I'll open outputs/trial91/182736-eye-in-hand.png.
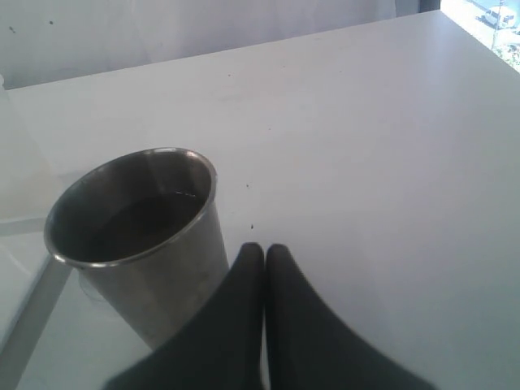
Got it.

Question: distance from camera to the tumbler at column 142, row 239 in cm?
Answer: 25

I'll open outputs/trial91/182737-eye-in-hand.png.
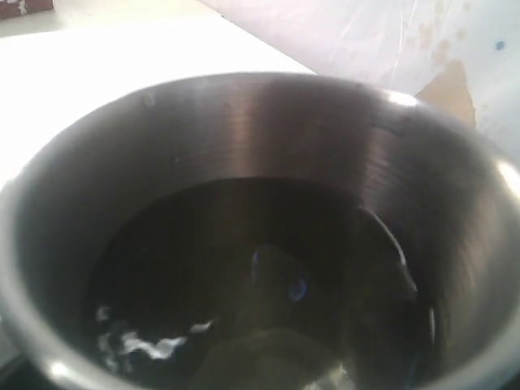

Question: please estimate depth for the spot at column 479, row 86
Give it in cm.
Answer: 56

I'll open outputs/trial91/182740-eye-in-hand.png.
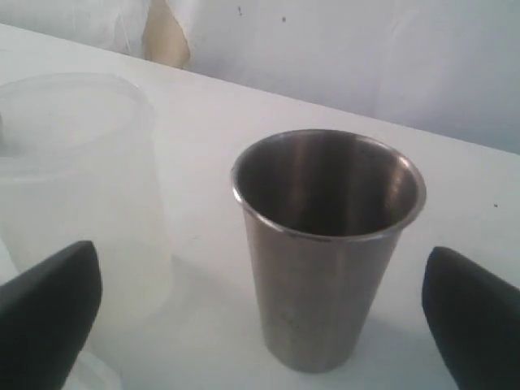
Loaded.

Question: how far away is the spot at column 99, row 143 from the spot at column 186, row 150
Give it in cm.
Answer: 25

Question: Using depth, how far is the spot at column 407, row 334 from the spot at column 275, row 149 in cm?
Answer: 15

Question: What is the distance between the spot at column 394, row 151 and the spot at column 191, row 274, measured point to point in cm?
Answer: 17

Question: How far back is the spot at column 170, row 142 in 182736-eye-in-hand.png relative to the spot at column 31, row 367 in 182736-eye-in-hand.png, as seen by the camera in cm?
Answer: 22

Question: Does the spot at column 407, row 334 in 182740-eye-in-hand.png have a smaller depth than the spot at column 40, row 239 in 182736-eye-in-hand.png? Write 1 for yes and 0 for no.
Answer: 1

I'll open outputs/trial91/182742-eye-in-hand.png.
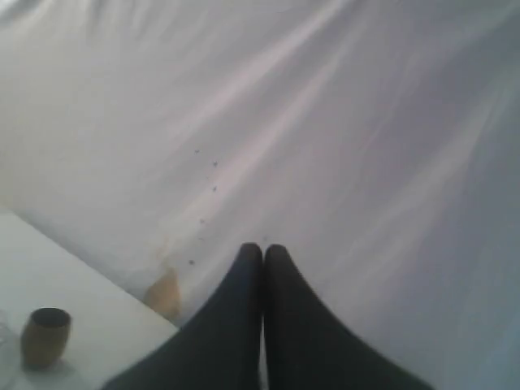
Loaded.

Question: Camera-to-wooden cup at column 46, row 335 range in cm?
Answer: 65

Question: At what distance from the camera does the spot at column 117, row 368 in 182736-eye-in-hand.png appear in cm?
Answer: 29

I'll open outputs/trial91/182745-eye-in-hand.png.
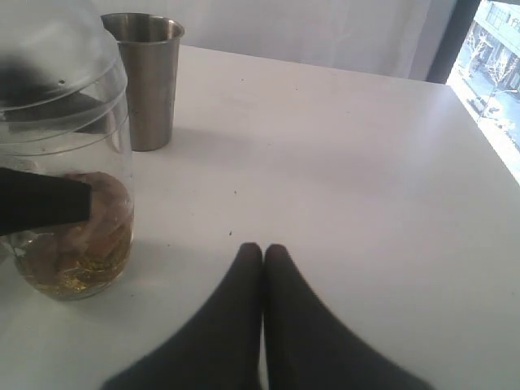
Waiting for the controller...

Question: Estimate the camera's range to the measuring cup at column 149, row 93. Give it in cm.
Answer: 40

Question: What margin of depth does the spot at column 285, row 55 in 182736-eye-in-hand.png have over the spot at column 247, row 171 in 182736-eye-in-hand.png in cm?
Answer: 24

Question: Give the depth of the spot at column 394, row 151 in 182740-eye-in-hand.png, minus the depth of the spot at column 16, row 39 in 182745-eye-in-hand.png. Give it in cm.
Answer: 5

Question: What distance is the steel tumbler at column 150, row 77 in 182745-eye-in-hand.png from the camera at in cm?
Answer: 38

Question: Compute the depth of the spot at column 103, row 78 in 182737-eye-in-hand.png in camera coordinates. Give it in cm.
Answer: 72

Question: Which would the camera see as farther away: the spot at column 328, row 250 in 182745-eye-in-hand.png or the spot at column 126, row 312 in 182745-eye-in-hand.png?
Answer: spot at column 328, row 250 in 182745-eye-in-hand.png

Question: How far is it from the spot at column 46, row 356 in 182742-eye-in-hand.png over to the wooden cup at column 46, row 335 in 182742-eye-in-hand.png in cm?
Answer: 4

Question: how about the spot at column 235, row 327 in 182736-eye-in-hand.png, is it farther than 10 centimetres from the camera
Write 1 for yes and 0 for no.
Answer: 0

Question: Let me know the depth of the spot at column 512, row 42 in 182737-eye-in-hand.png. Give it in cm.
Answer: 51

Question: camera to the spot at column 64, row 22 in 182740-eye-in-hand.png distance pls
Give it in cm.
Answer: 80

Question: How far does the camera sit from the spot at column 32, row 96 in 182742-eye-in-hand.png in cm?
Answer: 110

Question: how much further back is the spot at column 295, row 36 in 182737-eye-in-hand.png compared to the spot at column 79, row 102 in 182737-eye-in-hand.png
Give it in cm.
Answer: 20

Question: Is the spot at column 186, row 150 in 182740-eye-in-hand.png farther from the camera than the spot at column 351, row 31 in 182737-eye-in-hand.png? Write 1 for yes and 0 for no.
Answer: 0

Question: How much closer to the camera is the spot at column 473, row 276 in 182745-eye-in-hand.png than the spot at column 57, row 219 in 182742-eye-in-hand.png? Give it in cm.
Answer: 84

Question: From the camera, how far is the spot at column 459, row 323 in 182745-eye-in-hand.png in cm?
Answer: 30

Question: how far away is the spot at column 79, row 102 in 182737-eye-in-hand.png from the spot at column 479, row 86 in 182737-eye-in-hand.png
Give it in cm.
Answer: 60

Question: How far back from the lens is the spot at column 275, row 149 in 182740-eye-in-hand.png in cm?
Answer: 22

